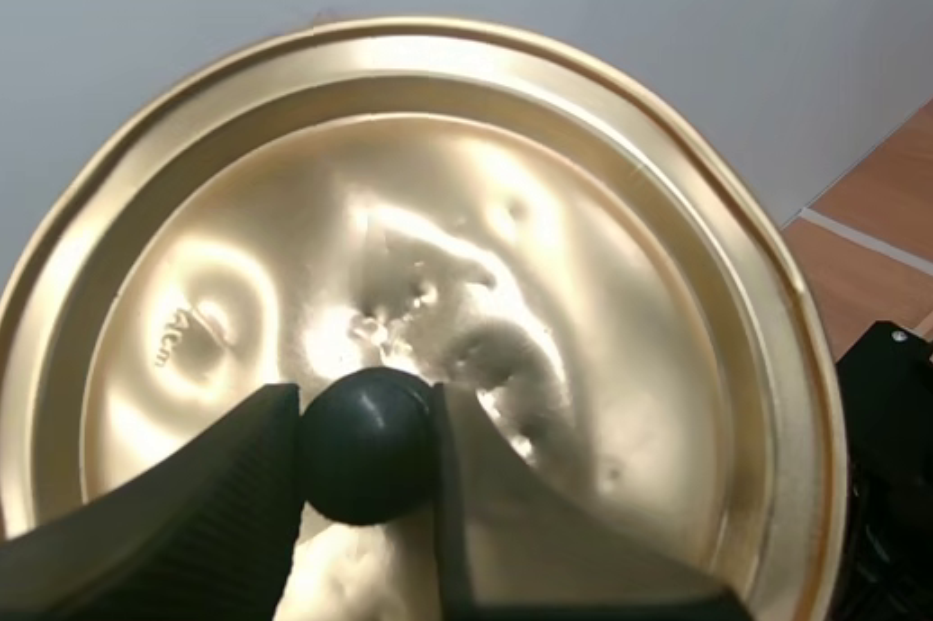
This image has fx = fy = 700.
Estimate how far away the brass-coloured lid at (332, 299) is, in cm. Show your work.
Real size ≈ 15.7 cm
Opposite edges: (25, 254), (833, 374)
Apparent size = √((833 − 25)² + (374 − 254)²) = 817 px
Depth = focal length × real size ÷ apparent size = 700 × 15.7 ÷ 817 = 13.5 cm
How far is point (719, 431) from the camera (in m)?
0.135
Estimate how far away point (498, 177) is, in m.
0.146
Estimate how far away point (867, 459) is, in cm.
35.0
